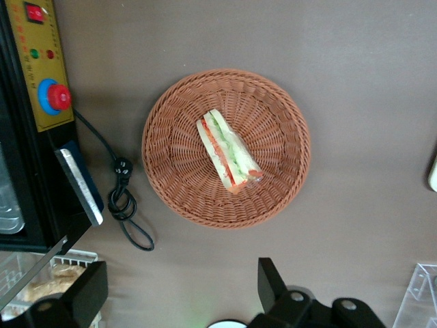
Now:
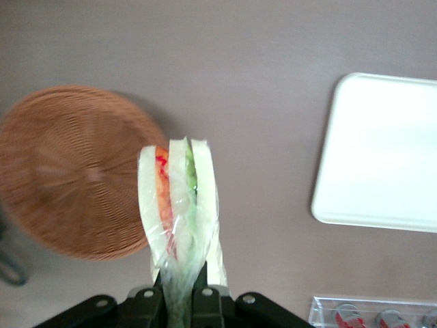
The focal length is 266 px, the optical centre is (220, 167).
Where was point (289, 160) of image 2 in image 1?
[411, 134]
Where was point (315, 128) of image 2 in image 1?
out of view
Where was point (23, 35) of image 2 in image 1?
[170, 24]
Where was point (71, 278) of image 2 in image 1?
[192, 244]
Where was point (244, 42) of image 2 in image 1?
[381, 18]
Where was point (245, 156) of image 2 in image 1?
[367, 131]
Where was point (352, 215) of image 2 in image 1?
out of view
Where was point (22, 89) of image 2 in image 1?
[164, 75]
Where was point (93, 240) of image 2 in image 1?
[221, 210]
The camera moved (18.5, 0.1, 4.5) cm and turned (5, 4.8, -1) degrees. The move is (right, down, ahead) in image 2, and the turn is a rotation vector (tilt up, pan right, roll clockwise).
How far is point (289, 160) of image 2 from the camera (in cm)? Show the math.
Match in image 1: (411, 134)
Lens distortion: small
Without the rotation = (411, 134) rotated by (-5, -4.8, 1) degrees = (378, 161)
Parallax in x = 378 - 289 = 89 px
Pixels from centre = 378 - 220 = 158 px
Depth = (focal length * move right - pixels from centre * move ahead) / parallax = (266 * 18.5 - 158 * 4.5) / 89 = (4921 - 711) / 89 = 4210 / 89 = 47.3 cm
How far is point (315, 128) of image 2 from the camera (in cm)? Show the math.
Match in image 1: out of view, so can't triangulate
Depth ~ 45.0 cm
